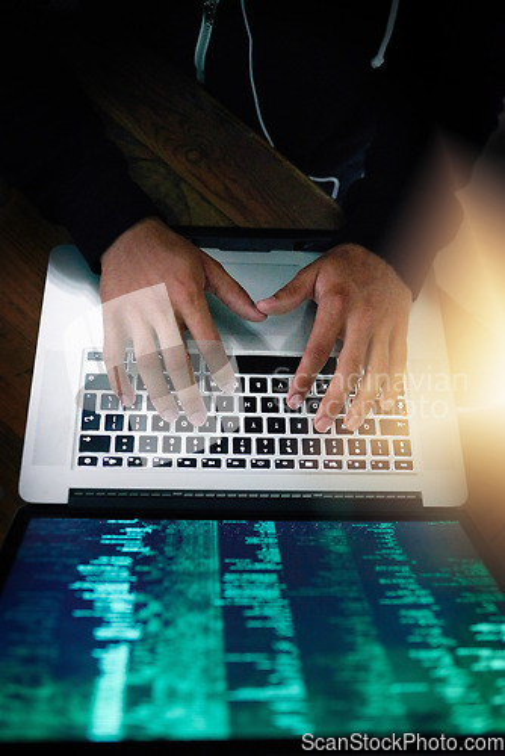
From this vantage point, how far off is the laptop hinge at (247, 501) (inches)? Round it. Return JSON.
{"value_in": 23}
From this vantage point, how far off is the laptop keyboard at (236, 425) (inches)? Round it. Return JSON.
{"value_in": 24}
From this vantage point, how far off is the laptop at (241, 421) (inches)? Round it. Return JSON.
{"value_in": 24}
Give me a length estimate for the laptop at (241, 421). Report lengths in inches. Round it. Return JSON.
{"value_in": 14}
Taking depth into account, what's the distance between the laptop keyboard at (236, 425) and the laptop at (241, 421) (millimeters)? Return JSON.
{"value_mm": 5}
